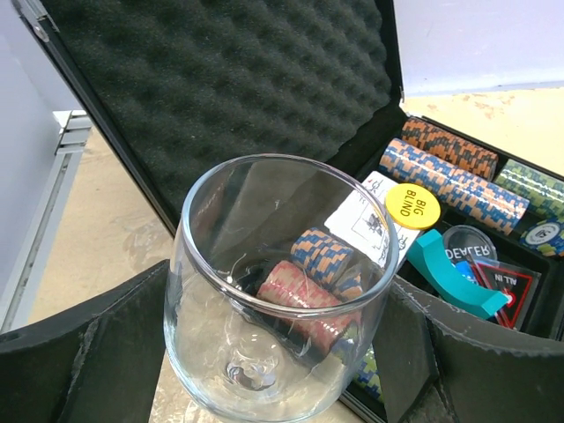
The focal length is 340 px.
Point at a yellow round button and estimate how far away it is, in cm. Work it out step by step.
Location: (411, 206)
Opposite edges: (386, 198), (439, 215)
Size in the image = √((439 - 386)² + (215 - 198)²) = 56 px
Real size ≈ 4.9 cm
Depth = focal length · real size / size in the image = 340 · 4.9 / 56 = 29.8 cm
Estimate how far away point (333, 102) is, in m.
0.324
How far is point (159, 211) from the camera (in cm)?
21.7
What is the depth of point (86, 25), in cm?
16.4
